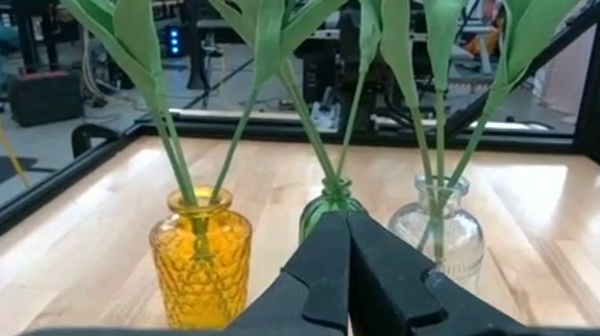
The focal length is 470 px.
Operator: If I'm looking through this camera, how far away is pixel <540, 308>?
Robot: 379 mm
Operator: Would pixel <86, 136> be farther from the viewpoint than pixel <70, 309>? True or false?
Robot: true
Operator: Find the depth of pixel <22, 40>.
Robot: 4049 mm
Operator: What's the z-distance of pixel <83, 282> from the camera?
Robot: 407 mm
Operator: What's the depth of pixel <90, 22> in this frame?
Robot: 230 mm
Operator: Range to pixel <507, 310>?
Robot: 377 mm
